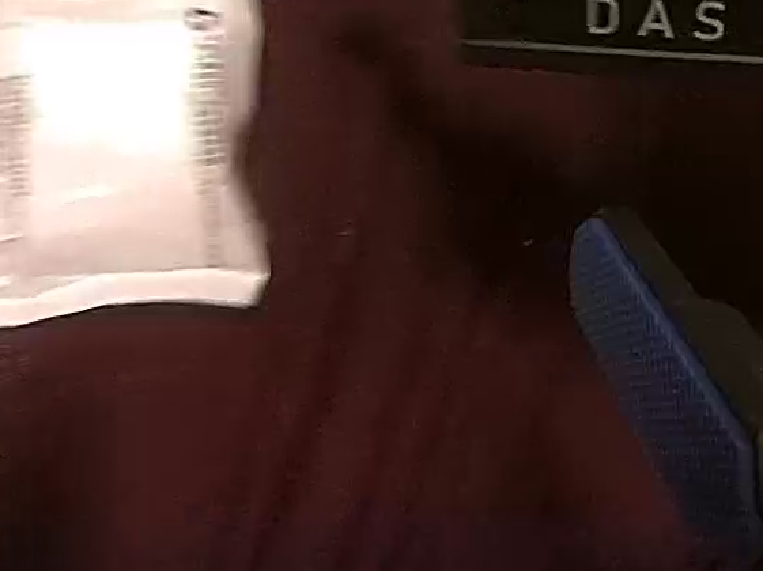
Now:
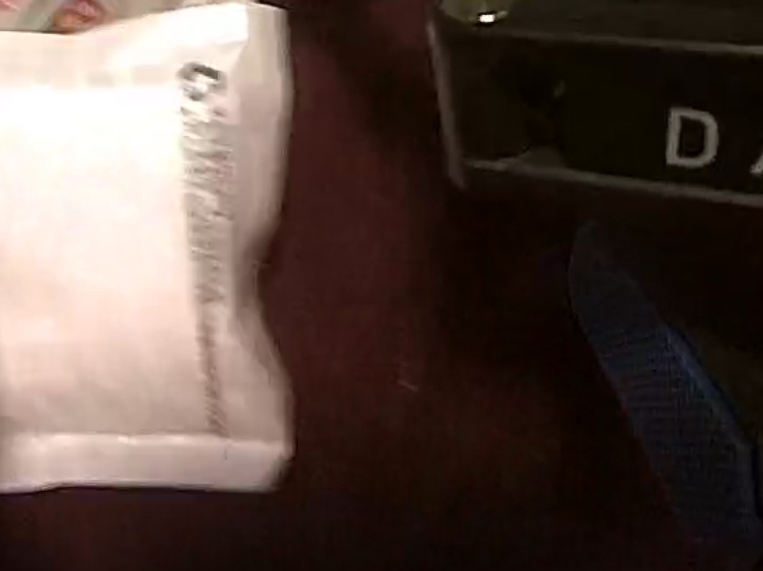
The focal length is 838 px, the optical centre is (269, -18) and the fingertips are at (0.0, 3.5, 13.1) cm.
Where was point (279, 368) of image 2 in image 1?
[258, 225]
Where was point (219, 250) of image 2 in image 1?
[215, 131]
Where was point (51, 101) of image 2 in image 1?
[99, 31]
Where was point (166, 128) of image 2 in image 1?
[178, 47]
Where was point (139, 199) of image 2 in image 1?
[157, 96]
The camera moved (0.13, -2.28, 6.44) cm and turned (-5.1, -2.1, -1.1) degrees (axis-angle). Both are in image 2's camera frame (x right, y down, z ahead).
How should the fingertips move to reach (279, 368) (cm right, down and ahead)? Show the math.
In image 1: (258, 225)
Lens distortion: too large to triangulate
Depth ≈ 12.3 cm
Right of the camera ≈ 0.2 cm
Down from the camera ≈ 6.1 cm
Offset = (right, down, depth) − fingertips = (0.2, 6.1, 12.3) − (0.0, 3.5, 13.1) = (0.2, 2.6, -0.8) cm
Would closing now pinch that exact spot? no
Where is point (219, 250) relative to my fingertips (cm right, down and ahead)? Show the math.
In image 1: (215, 131)
Lens distortion: small
Without the rotation = (215, 131) rotated by (5.1, 2.1, 1.1) degrees = (244, 54)
Disparity in y = 54 − 250 = -196 px
Pixels from centre = 54 − (-18) = 72 px
Depth = (focal length × move down − pixels from centre × move ahead) / disparity = (838 × (-2.28) − 72 × 6.44) / (-196) = (-1910.64 − 463.68) / (-196) = -2374.32 / (-196) = 12.1 cm
Right of the camera = (x − centre x) × depth / focal length = (219 − 269) × 12.1 / 838 = -0.7 cm
Down from the camera = (y − centre y) × depth / focal length = (250 − (-18)) × 12.1 / 838 = 3.9 cm
Offset = (right, down, depth) − fingertips = (-0.7, 3.9, 12.1) − (0.0, 3.5, 13.1) = (-0.7, 0.4, -1.0) cm
Would closing now pinch that exact spot? yes
